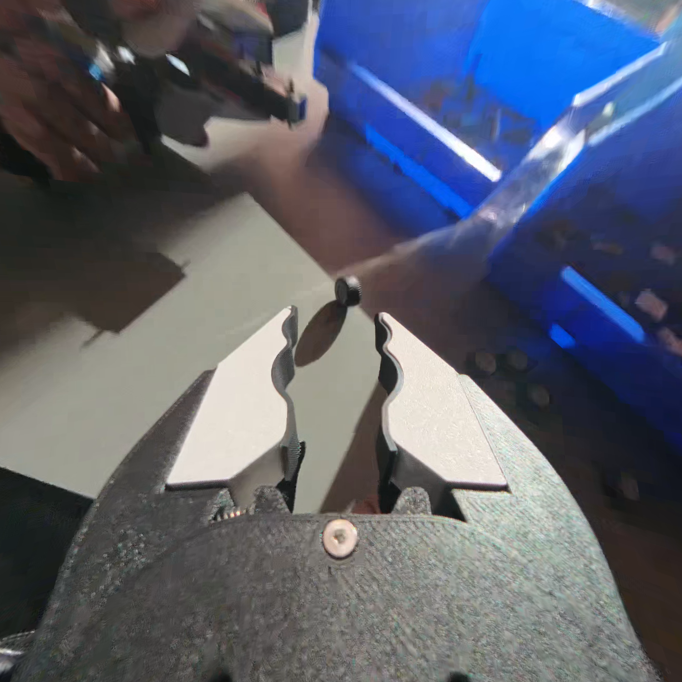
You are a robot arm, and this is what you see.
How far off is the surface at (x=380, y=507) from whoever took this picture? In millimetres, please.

about 149 mm

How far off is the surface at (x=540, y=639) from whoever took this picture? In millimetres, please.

about 41 mm

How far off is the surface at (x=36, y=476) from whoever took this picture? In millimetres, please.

about 126 mm

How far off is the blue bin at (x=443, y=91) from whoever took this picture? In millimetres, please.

about 361 mm

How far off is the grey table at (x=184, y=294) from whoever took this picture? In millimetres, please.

about 177 mm

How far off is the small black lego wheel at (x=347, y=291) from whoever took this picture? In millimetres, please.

about 180 mm

